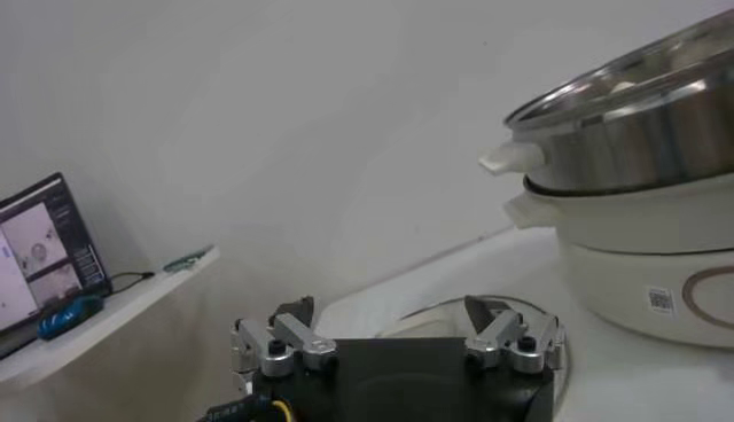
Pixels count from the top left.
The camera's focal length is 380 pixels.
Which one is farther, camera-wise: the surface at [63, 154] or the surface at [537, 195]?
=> surface at [63, 154]
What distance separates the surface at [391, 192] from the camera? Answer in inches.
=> 28.3
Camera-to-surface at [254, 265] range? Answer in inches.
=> 30.7
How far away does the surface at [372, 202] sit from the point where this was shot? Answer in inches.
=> 28.6
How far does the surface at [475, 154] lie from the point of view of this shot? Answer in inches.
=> 27.1
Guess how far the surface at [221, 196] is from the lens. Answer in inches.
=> 29.4
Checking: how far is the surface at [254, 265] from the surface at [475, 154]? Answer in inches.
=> 19.4
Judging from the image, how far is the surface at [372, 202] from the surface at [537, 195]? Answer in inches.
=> 15.9
